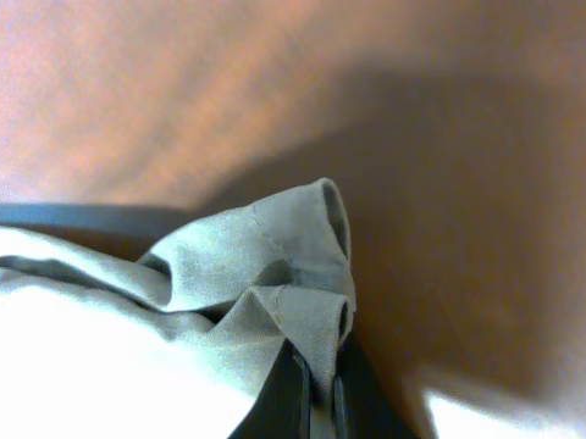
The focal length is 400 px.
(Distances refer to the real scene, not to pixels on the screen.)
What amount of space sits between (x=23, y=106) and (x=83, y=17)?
1.94 inches

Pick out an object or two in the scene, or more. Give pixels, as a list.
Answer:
- pinched cloth (298, 287)

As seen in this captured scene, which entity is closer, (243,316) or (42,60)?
(243,316)

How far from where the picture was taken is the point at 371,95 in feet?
0.383

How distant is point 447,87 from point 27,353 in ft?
0.608

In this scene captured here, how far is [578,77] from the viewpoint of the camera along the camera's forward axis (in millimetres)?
94

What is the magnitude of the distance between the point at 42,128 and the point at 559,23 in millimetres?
195

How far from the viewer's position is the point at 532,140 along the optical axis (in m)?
0.098

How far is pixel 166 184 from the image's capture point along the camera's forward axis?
0.149 meters

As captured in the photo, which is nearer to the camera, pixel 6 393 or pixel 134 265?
pixel 134 265

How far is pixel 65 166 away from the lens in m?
0.171

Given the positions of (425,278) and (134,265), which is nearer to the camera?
(425,278)

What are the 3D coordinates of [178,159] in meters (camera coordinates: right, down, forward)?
(-0.041, -0.022, 0.146)

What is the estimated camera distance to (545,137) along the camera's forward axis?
0.319ft

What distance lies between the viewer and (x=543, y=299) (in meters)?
0.096

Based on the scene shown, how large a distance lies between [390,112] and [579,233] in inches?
2.32

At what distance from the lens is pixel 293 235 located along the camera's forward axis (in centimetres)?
11.5

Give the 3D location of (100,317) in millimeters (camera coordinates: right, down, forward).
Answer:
(-67, 34, 143)
